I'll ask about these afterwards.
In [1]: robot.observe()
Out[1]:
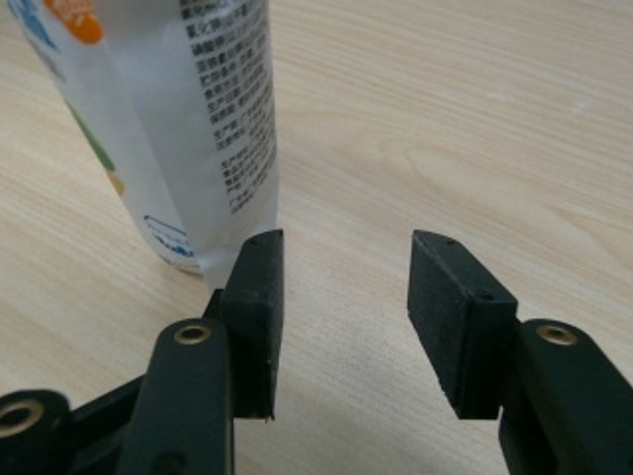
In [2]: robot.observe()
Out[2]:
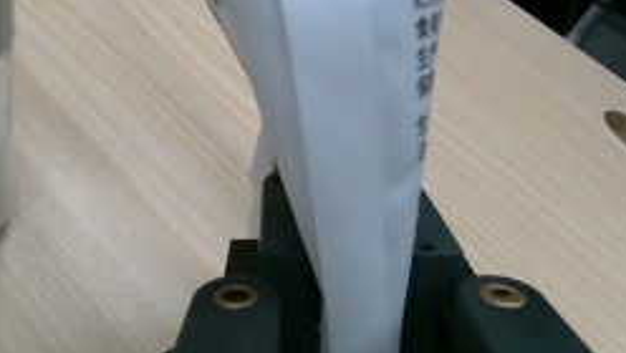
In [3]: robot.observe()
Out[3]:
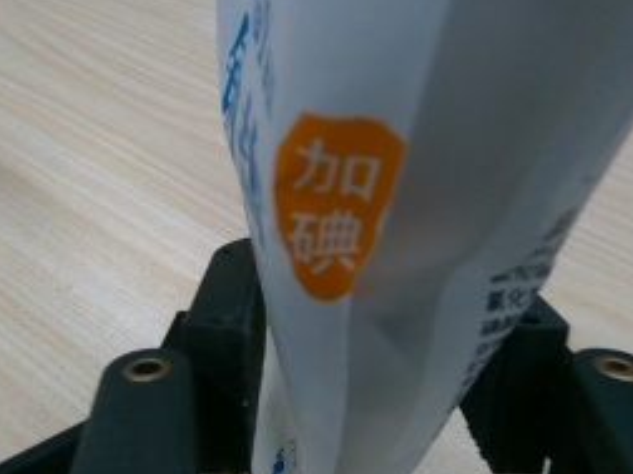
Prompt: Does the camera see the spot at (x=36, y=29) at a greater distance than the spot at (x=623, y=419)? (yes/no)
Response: yes

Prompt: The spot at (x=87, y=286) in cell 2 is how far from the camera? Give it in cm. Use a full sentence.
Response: The spot at (x=87, y=286) in cell 2 lies at roughly 16.1cm from the camera.

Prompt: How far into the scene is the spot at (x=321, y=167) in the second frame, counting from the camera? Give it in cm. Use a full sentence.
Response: The distance between the lens and the spot at (x=321, y=167) in the second frame is 6.4cm.

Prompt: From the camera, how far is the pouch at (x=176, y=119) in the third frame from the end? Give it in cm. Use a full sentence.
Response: The pouch at (x=176, y=119) in the third frame from the end is at a depth of 8.7cm.

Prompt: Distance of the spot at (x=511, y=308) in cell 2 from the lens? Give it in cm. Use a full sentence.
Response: The distance from the camera to the spot at (x=511, y=308) in cell 2 is 7.2cm.

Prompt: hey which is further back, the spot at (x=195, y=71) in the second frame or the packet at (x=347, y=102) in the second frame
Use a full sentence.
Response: Between the spot at (x=195, y=71) in the second frame and the packet at (x=347, y=102) in the second frame, the one lying at greater depth is the spot at (x=195, y=71) in the second frame.

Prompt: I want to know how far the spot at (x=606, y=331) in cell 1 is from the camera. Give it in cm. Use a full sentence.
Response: The distance between the lens and the spot at (x=606, y=331) in cell 1 is 15.9cm.

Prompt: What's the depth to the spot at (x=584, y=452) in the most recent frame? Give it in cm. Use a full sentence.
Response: The camera's distance to the spot at (x=584, y=452) in the most recent frame comes out to 6.7cm.

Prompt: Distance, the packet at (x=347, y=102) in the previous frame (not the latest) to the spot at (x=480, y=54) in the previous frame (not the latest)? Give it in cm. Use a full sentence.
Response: Measured in 3D, the distance from the packet at (x=347, y=102) in the previous frame (not the latest) to the spot at (x=480, y=54) in the previous frame (not the latest) is 35.0cm.

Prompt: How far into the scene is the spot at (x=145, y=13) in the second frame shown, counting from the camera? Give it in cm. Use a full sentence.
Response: The camera's distance to the spot at (x=145, y=13) in the second frame shown comes out to 26.4cm.

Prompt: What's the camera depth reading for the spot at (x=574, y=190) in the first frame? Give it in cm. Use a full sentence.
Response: The camera is separated from the spot at (x=574, y=190) in the first frame by 19.9cm.

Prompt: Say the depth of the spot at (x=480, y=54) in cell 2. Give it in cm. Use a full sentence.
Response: Relative to the camera, the spot at (x=480, y=54) in cell 2 sits at a depth of 38.3cm.

